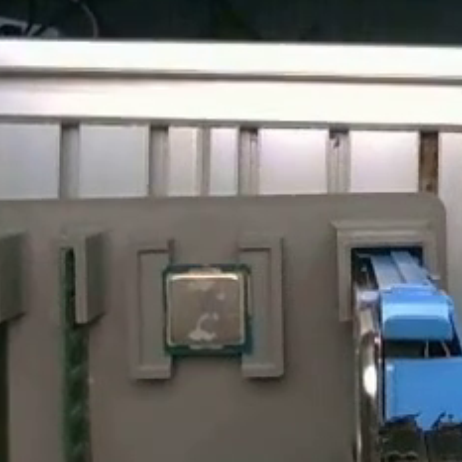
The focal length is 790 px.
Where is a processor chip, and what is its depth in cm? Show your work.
Location: (205, 296)
Edge pixels: (207, 266), (207, 353)
Size in the image = 353 - 266 = 87 px
True size: about 3.7 cm
Depth = focal length * true size / size in the image = 790 * 3.7 / 87 = 33.6 cm
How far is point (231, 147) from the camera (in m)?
0.347
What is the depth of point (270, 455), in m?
0.337
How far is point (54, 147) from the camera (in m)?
0.347
